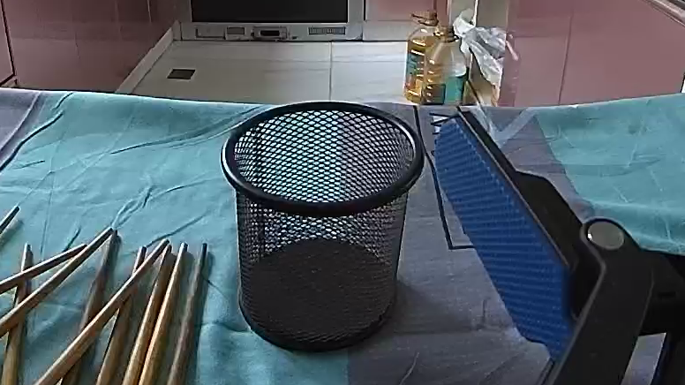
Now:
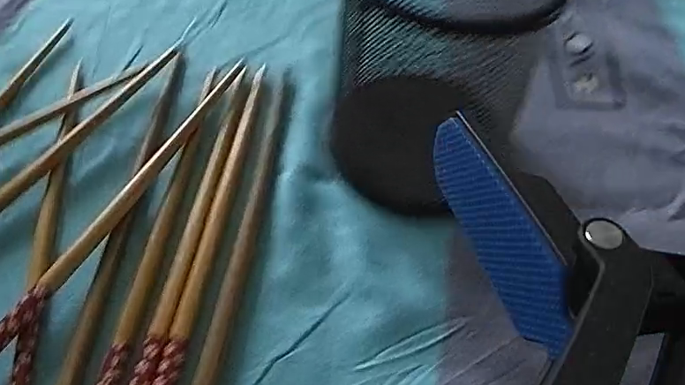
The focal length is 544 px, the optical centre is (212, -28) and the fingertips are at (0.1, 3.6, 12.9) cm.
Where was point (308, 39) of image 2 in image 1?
[225, 216]
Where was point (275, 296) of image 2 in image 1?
out of view
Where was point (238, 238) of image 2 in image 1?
[169, 377]
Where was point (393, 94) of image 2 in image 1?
[292, 257]
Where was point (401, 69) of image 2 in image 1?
[295, 239]
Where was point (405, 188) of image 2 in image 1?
[308, 329]
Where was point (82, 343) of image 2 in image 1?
out of view
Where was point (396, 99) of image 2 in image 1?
[295, 260]
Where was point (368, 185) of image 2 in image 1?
[276, 330]
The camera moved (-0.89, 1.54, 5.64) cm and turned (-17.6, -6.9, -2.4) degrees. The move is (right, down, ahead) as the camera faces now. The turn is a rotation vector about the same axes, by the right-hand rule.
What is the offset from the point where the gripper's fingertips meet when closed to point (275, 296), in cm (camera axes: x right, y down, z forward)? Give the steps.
Same point in image 1: out of view, so can't triangulate
Depth ≈ 16.6 cm
Right of the camera ≈ 2.2 cm
Down from the camera ≈ 11.4 cm
Offset = (right, down, depth) - fingertips = (2.2, 11.4, 16.6) - (0.1, 3.6, 12.9) = (2.1, 7.8, 3.7) cm
Is that point where the fingertips would close? no
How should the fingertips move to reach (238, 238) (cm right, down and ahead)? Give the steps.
Same point in image 1: (169, 377)
Lens distortion: too large to triangulate
Depth ≈ 18.7 cm
Right of the camera ≈ 1.0 cm
Down from the camera ≈ 10.0 cm
Offset = (right, down, depth) - fingertips = (1.0, 10.0, 18.7) - (0.1, 3.6, 12.9) = (0.9, 6.4, 5.8) cm
Is that point where the fingertips would close? no
